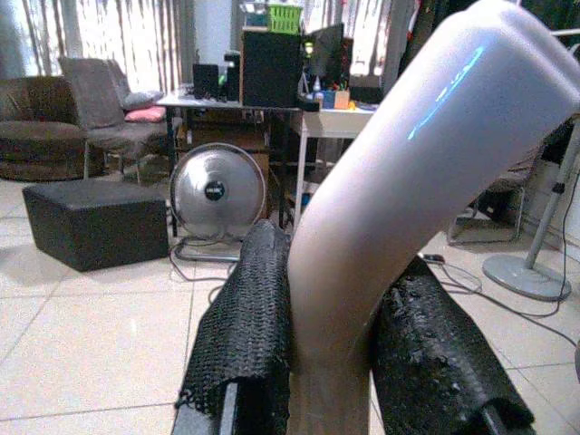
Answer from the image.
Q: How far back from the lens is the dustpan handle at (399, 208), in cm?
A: About 6.1 centimetres from the camera.
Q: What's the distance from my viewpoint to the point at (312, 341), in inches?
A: About 2.8 inches from the camera.
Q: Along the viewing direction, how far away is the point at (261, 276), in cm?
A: It's 6.8 centimetres away.
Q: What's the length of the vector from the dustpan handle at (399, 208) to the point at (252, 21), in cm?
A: I'd say 170.8 centimetres.
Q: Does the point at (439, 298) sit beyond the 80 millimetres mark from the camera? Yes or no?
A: no
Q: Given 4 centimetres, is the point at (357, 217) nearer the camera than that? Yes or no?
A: no
